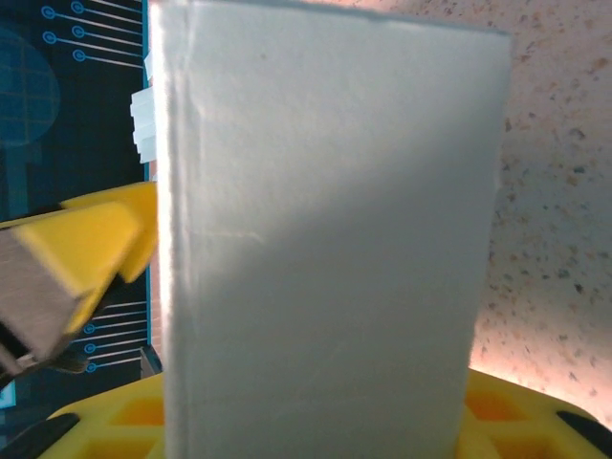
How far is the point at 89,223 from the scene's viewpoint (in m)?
0.147

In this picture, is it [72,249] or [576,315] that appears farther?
[72,249]

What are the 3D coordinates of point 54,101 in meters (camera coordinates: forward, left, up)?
(0.597, 0.407, 0.212)

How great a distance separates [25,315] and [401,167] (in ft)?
0.517

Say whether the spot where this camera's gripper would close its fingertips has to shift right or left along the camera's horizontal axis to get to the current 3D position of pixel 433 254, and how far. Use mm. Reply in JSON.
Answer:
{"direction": "right", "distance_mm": 17}

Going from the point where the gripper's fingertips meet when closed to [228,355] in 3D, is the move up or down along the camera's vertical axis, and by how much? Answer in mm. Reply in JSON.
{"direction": "up", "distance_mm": 18}

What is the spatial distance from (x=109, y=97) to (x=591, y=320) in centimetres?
72.5

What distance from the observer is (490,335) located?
135 millimetres

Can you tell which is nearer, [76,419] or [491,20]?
[76,419]

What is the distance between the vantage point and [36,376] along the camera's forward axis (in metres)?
0.623

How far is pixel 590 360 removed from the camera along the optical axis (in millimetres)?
109

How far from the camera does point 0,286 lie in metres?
0.140

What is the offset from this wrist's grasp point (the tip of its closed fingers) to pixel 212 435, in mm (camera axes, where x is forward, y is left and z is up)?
(-40, 15, 6)

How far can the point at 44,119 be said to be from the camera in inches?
23.31

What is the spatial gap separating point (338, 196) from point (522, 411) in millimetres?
49

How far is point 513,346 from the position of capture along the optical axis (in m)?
0.128

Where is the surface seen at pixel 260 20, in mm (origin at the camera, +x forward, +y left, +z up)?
(46, 6, 26)

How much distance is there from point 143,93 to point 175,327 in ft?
1.872

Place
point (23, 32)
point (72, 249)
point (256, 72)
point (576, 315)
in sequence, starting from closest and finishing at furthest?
point (256, 72), point (576, 315), point (72, 249), point (23, 32)

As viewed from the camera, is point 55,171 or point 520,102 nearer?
point 520,102

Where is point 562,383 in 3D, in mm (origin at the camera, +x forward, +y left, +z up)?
(116, -80, -47)

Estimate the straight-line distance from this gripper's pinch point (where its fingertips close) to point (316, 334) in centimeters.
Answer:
4.4

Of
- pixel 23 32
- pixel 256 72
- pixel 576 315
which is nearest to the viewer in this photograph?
pixel 256 72

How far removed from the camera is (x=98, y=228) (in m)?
0.148

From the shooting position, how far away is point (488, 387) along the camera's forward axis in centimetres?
7.1

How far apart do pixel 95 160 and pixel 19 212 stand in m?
0.140

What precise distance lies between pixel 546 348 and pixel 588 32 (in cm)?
9.6
